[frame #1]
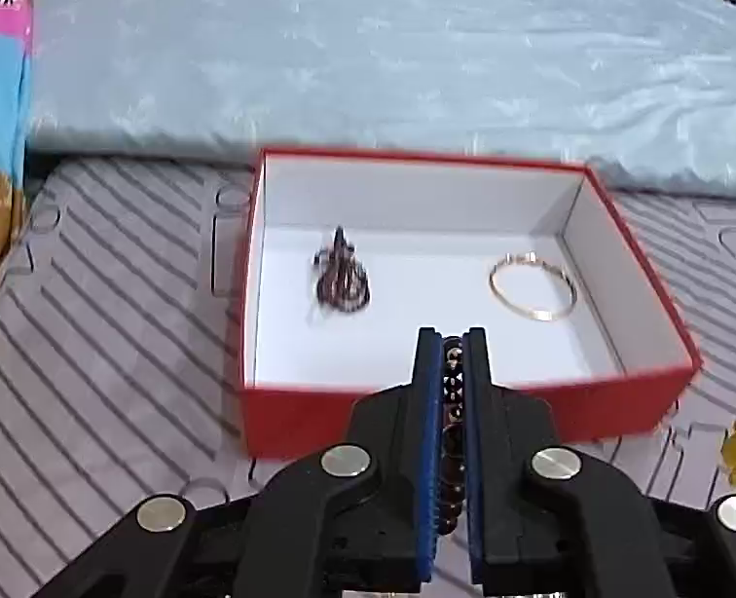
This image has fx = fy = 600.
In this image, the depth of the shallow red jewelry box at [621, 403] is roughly 28.6 centimeters.
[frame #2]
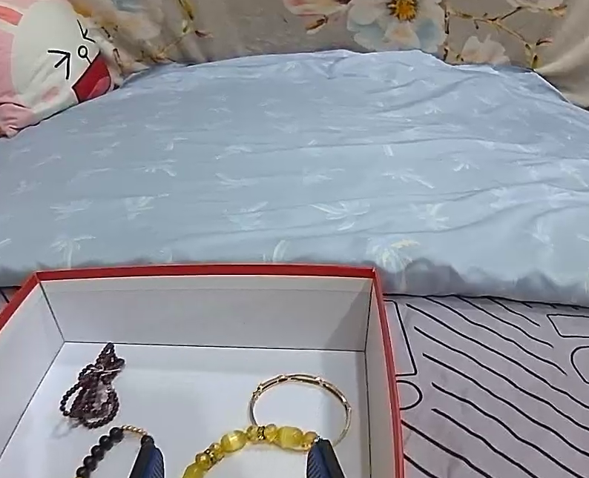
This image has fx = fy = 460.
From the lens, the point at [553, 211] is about 42.2 centimeters away.
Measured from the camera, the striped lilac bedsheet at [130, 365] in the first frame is 31.8 centimeters away.
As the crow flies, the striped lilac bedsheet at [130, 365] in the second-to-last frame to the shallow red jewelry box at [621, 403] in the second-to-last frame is 26.3 centimeters.
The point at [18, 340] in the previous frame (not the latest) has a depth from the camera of 31.3 centimeters.
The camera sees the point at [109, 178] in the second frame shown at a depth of 48.8 centimeters.
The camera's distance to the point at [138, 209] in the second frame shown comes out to 41.6 centimeters.
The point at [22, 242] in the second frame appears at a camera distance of 37.7 centimeters.
